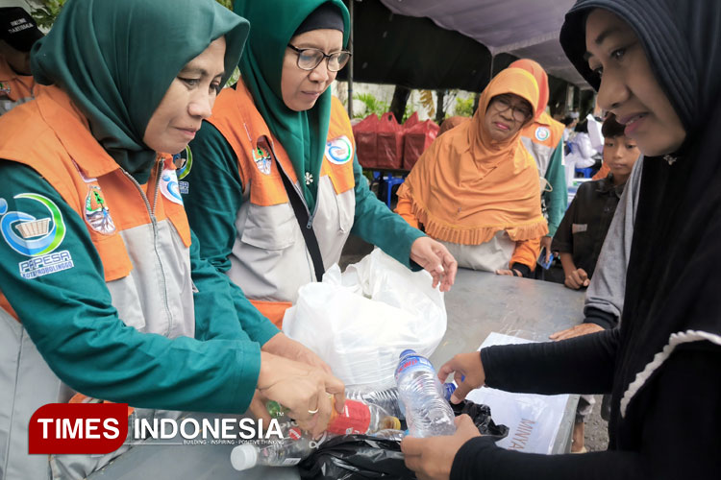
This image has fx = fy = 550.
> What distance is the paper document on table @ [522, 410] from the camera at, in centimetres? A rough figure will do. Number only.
94
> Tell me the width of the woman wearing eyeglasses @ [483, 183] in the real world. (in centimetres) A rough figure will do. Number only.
42
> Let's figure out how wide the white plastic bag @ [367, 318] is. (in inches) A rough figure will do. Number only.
12
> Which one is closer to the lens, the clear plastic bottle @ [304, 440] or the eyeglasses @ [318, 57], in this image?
clear plastic bottle
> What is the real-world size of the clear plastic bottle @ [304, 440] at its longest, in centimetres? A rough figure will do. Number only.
24
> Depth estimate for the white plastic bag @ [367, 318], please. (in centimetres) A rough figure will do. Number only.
97
